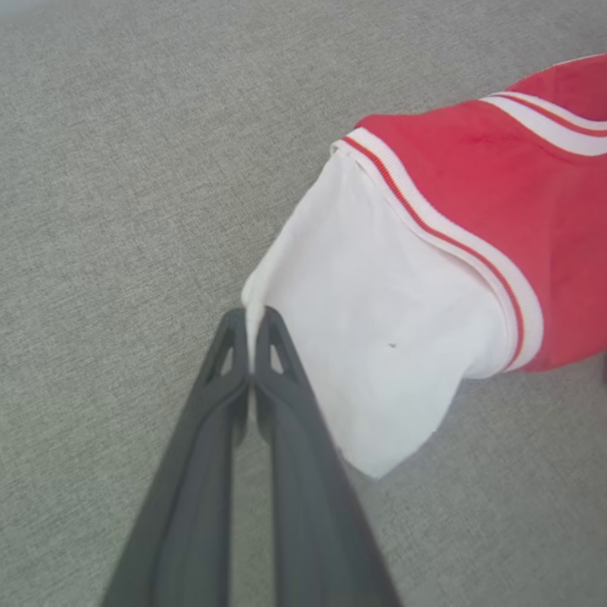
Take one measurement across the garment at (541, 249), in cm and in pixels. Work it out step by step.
Physical size: about 12.9 cm
Edge pixels: (472, 101), (590, 355)
Apparent size = sqrt((590 - 472)^2 + (355 - 101)^2) = 280 px
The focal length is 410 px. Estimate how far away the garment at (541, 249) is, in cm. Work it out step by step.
Distance from the camera = focal length * physical size / apparent size = 410 * 12.9 / 280 = 18.9 cm
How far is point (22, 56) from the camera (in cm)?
24.1
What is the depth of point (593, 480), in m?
0.176
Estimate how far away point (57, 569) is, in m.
0.148
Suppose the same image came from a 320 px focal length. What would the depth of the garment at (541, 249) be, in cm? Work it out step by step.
Distance from the camera = focal length * physical size / apparent size = 320 * 12.9 / 280 = 14.7 cm
